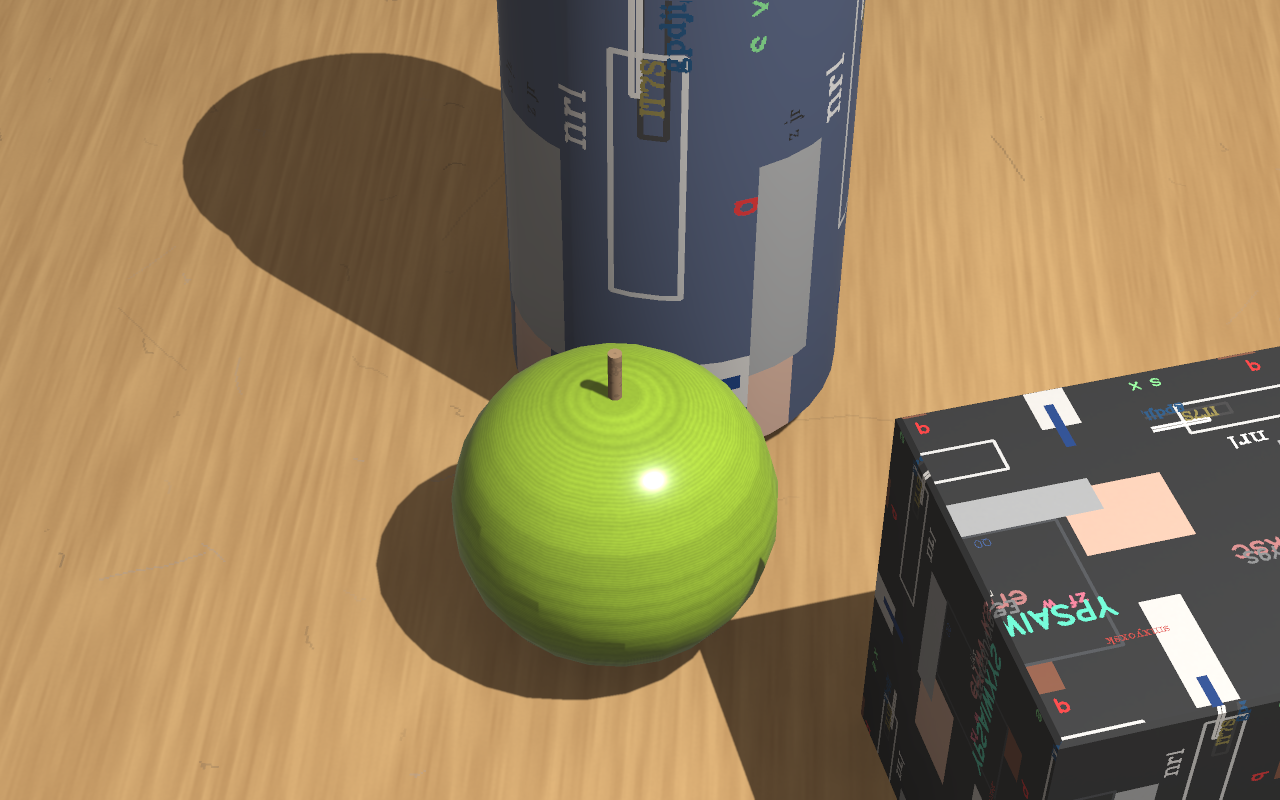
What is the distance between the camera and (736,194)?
1.356ft

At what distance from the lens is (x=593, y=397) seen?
399 millimetres

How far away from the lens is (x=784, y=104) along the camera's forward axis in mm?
404

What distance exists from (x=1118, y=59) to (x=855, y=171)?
8.2cm

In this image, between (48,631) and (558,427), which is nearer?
(558,427)

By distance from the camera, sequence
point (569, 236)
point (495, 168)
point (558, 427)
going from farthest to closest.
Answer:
point (495, 168), point (569, 236), point (558, 427)

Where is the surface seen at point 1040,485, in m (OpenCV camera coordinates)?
(0.062, 0.013, 0.353)

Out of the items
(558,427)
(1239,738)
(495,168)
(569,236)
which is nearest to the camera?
(1239,738)

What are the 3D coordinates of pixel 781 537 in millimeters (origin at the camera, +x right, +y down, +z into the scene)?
(28, 27, 450)

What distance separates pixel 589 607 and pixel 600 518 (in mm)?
17

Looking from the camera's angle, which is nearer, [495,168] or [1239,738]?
[1239,738]

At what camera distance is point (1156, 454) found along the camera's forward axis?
0.358 meters

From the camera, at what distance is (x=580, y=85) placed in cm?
40.1

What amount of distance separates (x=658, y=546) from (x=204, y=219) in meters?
0.178

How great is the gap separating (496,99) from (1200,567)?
0.262m

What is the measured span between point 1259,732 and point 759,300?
14.2cm

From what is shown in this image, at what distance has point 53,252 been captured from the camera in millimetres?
511

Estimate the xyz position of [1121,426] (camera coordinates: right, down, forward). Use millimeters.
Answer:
(77, 4, 362)

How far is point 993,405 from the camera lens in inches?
14.40

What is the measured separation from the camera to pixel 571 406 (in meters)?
0.398

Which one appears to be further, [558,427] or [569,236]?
[569,236]

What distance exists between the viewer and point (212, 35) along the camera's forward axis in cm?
57.1
